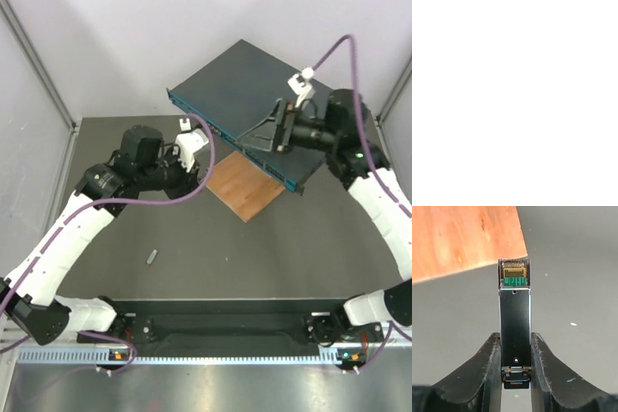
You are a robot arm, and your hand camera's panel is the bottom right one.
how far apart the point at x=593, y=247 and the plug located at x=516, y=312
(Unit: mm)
361 mm
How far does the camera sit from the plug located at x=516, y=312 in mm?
123 mm
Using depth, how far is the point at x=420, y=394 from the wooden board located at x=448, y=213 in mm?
457 mm
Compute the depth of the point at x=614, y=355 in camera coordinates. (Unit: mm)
428 mm
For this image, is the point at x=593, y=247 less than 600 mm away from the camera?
yes
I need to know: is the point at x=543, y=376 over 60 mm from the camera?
yes
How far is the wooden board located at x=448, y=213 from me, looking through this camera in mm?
448 mm
